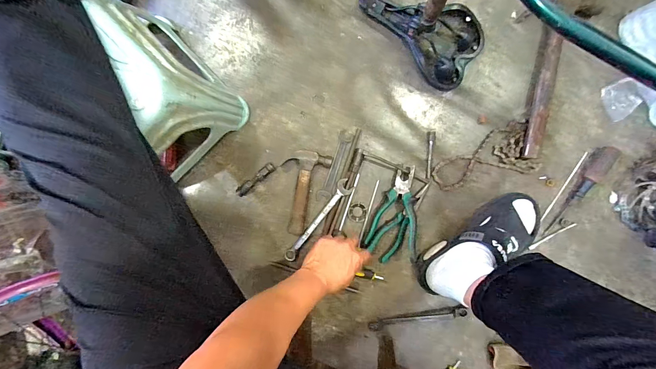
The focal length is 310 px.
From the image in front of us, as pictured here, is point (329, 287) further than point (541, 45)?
No

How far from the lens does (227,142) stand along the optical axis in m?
0.65

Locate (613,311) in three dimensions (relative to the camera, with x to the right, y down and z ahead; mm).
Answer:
(323, 144, 350)

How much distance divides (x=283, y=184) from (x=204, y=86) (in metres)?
0.24

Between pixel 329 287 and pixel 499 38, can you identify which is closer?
pixel 329 287

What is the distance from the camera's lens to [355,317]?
0.68 metres

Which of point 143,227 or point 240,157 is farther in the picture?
point 240,157

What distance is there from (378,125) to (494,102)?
23.5 centimetres

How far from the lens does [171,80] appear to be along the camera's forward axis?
445mm

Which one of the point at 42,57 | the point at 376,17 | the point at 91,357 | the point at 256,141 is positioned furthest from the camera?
the point at 256,141

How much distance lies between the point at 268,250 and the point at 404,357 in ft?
1.29

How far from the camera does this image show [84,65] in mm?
401

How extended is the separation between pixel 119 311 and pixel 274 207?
357 millimetres

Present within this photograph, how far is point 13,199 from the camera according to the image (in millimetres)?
479

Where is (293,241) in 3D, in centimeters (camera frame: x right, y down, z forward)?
(-7.3, 12.2, 65.7)

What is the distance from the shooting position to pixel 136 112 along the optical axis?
43.2cm

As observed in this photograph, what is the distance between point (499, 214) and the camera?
1.942 feet

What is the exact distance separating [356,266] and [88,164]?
410mm

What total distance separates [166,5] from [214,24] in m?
0.10

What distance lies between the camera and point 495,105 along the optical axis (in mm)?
622

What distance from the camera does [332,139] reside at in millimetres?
641

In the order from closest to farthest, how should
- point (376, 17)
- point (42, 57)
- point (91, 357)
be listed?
1. point (91, 357)
2. point (42, 57)
3. point (376, 17)

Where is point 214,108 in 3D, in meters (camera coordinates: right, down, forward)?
(-0.196, -0.132, 0.534)
